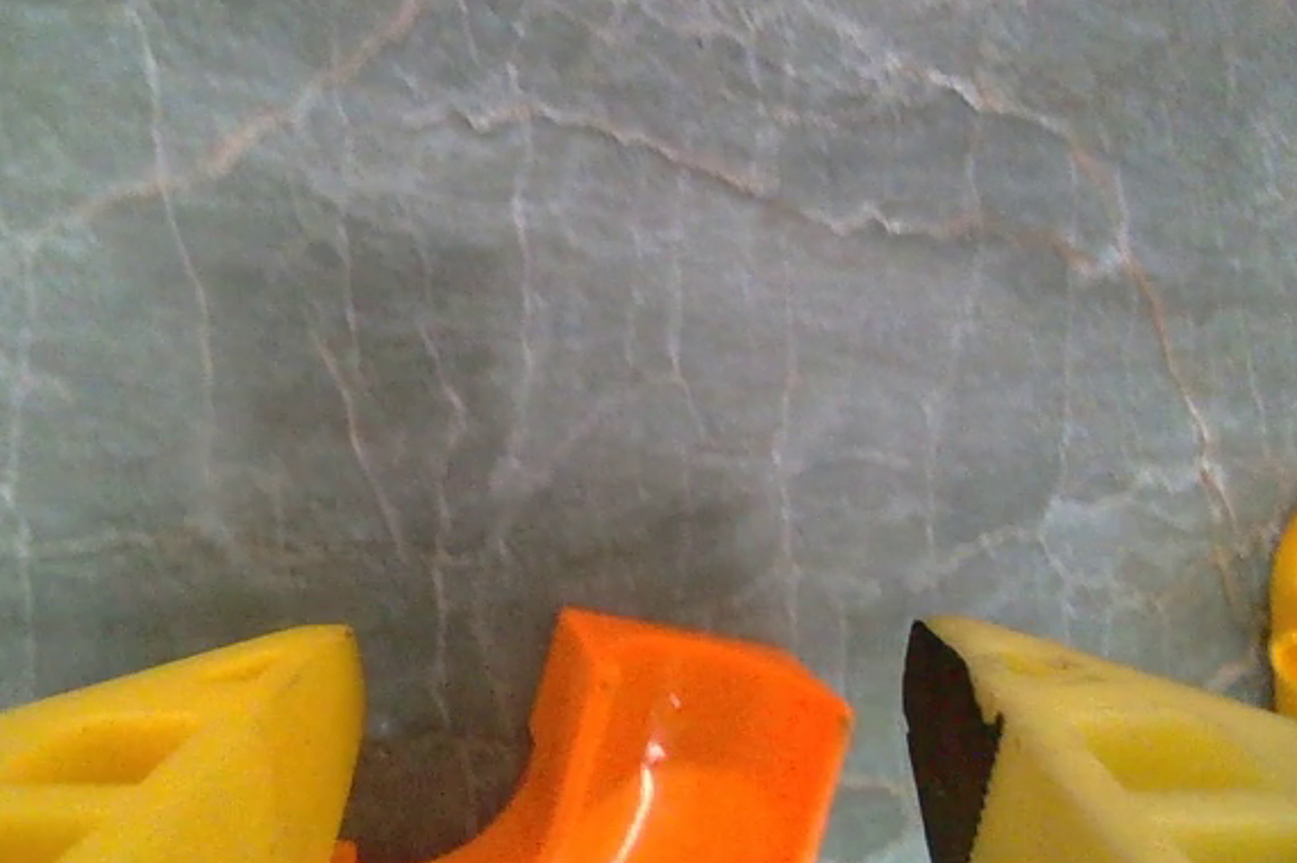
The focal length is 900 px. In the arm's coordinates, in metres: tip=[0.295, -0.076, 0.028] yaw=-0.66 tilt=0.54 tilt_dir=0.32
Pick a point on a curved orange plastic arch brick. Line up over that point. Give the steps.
Curved orange plastic arch brick: at (684, 766)
Going straight down, the gripper lands at: (614, 651)
Error right in the picture: about 0.008 m
Error up in the picture: about -0.014 m
Picture right, in the arm's axes = (cos(yaw), sin(yaw)) = (cos(-0.66), sin(-0.66)) = (0.790, -0.613)
Picture up, in the arm's axes = (-sin(yaw), cos(yaw)) = (0.613, 0.790)
Move = error right * picture right + error up * picture up = 0.008 * (0.790, -0.613) + (-0.014) * (0.613, 0.790) = (-0.002, -0.016) m
Goal = tip + move = (0.295, -0.076) + (-0.002, -0.016) = (0.293, -0.092) m
Distance to move = sqrt((-0.002)^2 + (-0.016)^2) = 0.016 m
Lined up already (within 0.02 m)? 0.016 < 0.02, so yes
